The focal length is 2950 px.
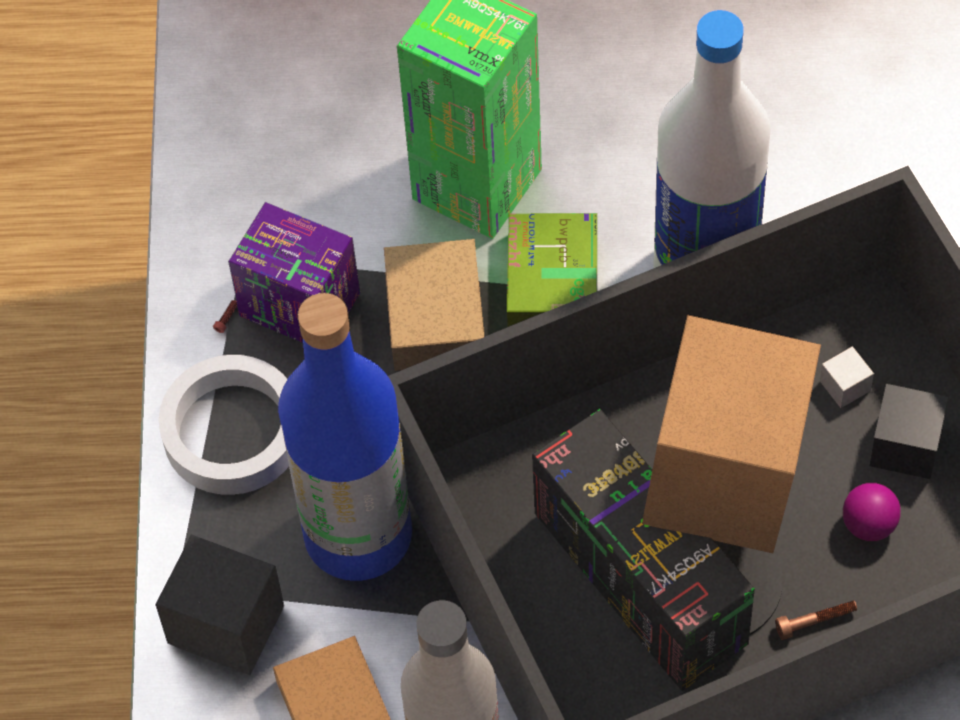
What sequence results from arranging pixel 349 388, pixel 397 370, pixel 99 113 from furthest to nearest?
pixel 99 113
pixel 397 370
pixel 349 388

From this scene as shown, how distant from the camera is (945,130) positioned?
7.255ft

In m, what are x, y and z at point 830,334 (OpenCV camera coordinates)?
(0.252, -0.018, 2.125)

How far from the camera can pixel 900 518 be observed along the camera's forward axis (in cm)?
205.1

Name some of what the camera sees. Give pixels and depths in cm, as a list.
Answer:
- box (549, 261): 213.3 cm
- bolt (225, 317): 214.5 cm

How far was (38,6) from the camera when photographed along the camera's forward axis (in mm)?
3059

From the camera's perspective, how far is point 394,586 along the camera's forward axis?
2.042 metres

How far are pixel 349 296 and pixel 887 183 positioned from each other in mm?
395

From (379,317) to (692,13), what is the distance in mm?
356

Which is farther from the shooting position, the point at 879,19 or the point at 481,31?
the point at 879,19

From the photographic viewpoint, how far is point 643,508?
1.955 m

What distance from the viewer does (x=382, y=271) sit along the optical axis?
7.113ft

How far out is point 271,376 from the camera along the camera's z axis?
6.889 ft

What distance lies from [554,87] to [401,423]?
384 millimetres

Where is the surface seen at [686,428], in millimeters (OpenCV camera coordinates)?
(131, 43, 1876)

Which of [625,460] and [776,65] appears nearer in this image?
[625,460]

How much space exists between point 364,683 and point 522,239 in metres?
0.361

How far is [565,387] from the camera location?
2091 millimetres
